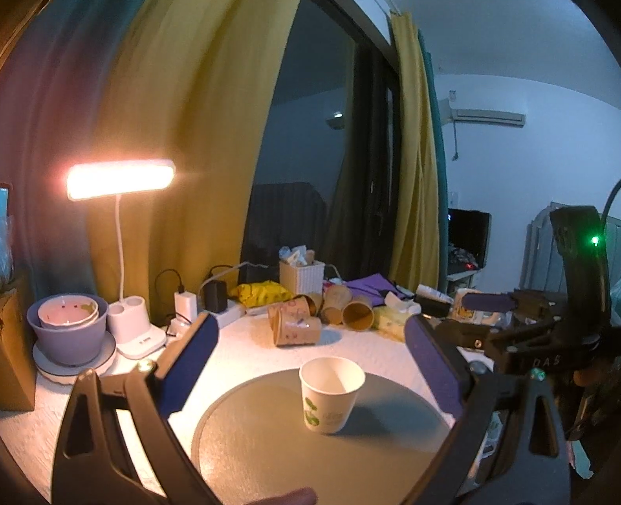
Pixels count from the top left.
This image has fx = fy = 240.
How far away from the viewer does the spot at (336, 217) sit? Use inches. Maybe 48.3 in.
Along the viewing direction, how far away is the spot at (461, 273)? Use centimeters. The camera is 136.0 cm from the spot at (461, 273).
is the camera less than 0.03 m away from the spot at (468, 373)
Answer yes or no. No
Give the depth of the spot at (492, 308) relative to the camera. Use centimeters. Depth: 19.4 cm.
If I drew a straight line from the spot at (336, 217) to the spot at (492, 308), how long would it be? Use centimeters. About 106.2 cm apart.
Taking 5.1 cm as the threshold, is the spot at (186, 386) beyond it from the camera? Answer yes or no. Yes
